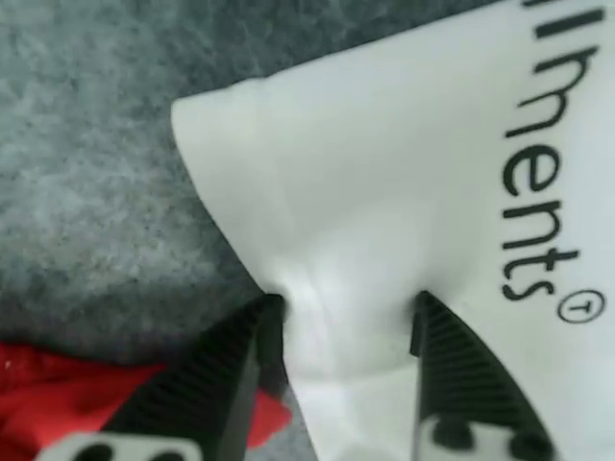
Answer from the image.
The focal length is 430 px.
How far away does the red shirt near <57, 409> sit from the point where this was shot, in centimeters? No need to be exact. 10
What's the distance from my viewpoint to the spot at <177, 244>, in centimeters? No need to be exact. 11
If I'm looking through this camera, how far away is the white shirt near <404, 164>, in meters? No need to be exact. 0.10
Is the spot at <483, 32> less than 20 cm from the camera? yes
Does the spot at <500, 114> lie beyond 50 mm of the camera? yes
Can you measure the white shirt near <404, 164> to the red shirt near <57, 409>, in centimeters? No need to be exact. 10
